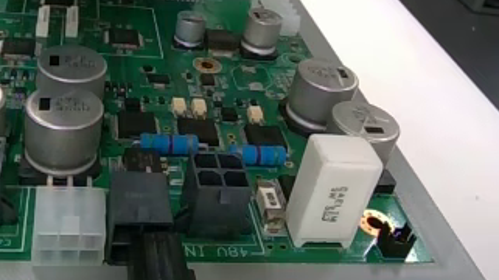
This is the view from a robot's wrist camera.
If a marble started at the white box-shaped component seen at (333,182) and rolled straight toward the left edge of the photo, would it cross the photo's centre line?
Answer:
yes
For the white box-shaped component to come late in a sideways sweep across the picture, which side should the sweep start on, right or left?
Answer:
left
